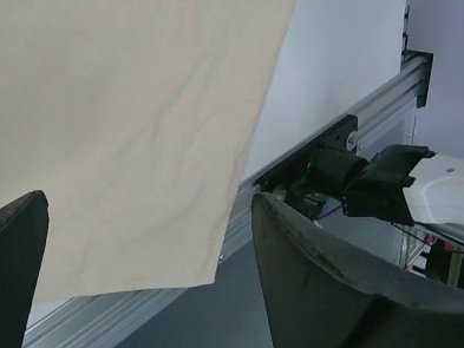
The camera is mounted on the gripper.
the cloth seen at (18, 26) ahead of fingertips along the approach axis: 18.0 cm
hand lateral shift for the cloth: left by 9.9 cm
